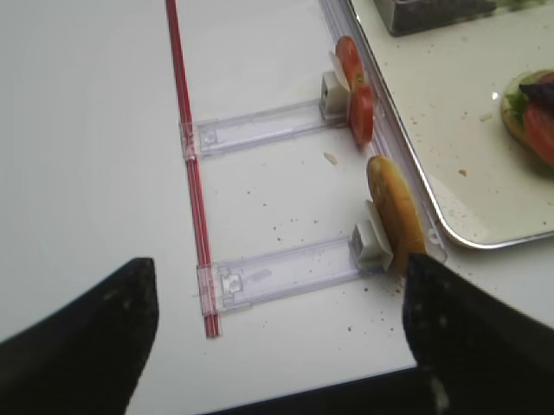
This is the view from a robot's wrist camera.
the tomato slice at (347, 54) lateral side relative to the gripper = right
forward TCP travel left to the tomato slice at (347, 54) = 10.3 inches
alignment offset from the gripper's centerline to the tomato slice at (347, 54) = 2.3 inches right, then 1.8 inches up
